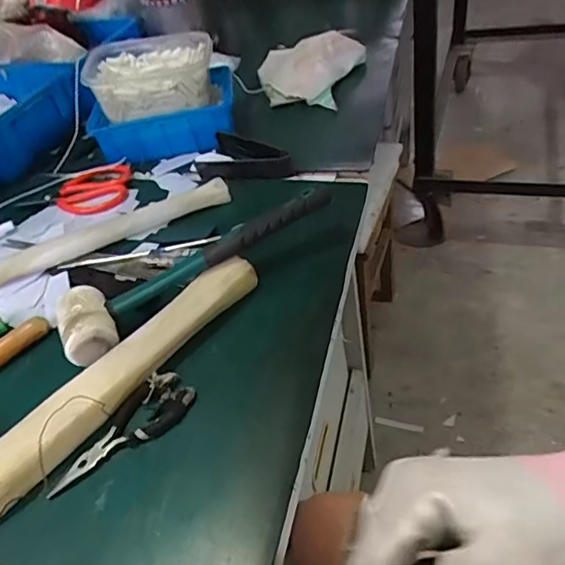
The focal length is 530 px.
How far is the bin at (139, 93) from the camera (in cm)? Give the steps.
Edge pixels: (82, 83), (233, 84)
Real span parallel to the image plane: about 20.6 cm
Apparent span = sqrt((233 - 82)^2 + (84 - 83)^2) = 151 px
Distance = focal length * real span / apparent span = 530 * 20.6 / 151 = 72.3 cm
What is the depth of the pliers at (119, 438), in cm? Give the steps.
Edge pixels: (50, 500), (176, 373)
Real span parallel to the image plane: about 14.2 cm
Apparent span = sqrt((176 - 50)^2 + (500 - 373)^2) = 179 px
Distance = focal length * real span / apparent span = 530 * 14.2 / 179 = 42.0 cm
